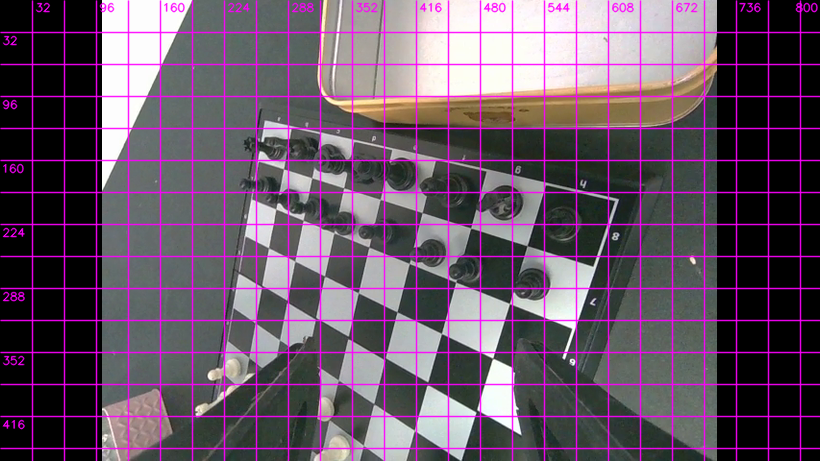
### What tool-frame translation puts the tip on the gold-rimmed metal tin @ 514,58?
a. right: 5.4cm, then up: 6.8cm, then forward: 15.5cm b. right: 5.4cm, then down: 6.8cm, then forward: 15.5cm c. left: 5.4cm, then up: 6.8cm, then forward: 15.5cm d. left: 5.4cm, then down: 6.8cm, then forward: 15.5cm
a

